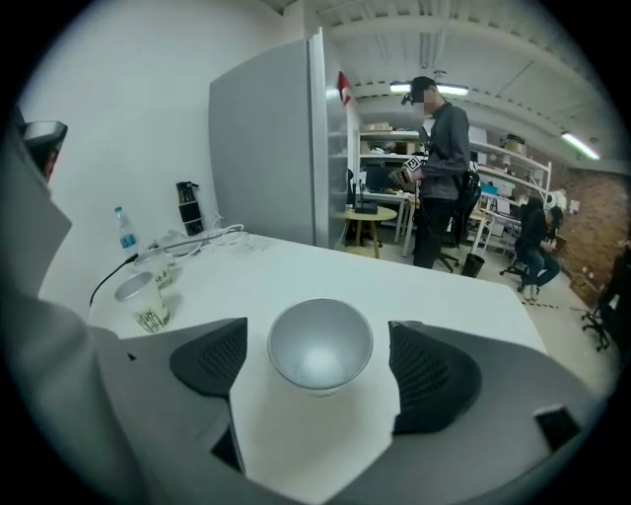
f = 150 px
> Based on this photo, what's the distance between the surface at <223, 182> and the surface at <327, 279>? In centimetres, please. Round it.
About 63 centimetres apart.
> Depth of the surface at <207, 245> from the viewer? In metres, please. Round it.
Its depth is about 0.45 metres.
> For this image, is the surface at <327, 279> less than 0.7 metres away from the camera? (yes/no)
yes
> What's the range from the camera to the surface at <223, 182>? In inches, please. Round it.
Roughly 22 inches.
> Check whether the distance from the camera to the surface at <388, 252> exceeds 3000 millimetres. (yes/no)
no
